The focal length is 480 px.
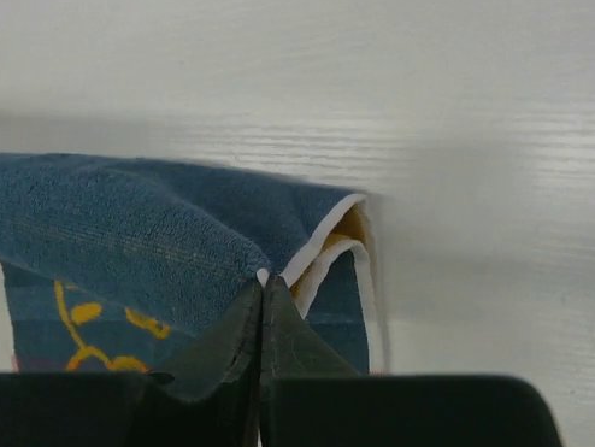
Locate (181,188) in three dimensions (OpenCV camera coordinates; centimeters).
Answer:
(-5.1, -1.5, 20.8)

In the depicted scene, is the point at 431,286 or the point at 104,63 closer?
the point at 431,286

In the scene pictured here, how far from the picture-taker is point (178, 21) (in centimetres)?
24.5

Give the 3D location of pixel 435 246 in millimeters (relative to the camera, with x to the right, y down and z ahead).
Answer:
(60, 10, 210)

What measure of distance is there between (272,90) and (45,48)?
0.506ft

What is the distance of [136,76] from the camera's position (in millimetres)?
258

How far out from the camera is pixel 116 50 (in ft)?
0.859

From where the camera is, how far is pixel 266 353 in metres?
0.087

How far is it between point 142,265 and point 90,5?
0.177 meters

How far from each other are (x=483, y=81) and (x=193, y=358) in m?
0.169

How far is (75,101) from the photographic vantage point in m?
0.276

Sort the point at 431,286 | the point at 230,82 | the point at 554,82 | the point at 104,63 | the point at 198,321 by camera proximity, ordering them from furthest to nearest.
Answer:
1. the point at 104,63
2. the point at 230,82
3. the point at 431,286
4. the point at 554,82
5. the point at 198,321

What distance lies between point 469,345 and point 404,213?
0.064 meters

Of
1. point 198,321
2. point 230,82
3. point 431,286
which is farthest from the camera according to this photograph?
point 230,82

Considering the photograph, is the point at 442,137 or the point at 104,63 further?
the point at 104,63

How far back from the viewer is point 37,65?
28.4 cm

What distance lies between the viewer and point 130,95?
0.858 ft

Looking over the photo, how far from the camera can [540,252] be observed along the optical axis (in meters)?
0.196

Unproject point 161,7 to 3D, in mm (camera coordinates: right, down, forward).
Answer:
(-72, -114, 249)

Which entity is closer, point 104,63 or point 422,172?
point 422,172

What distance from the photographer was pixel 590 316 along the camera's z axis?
191 millimetres

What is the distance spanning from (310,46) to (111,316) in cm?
18.6

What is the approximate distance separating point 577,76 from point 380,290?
0.118 m
